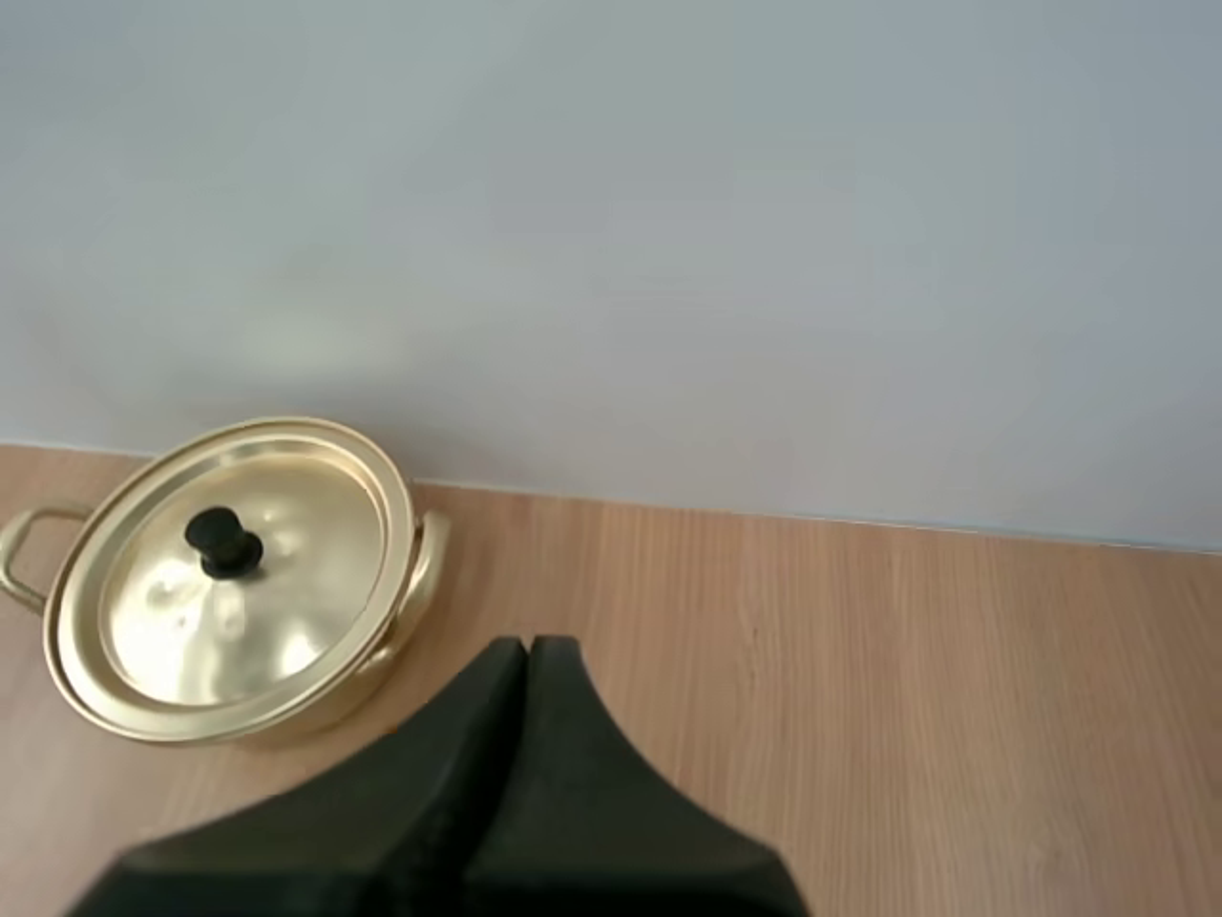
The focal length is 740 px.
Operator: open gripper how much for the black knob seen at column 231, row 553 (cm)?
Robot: 2.2 cm.
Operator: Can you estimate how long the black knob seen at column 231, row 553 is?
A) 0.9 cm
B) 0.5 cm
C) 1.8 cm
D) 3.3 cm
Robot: D
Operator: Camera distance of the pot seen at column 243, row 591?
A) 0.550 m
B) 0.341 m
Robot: B
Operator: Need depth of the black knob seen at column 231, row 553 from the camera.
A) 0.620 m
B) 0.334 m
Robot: B
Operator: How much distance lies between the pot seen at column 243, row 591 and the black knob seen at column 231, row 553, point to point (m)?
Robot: 0.020 m.
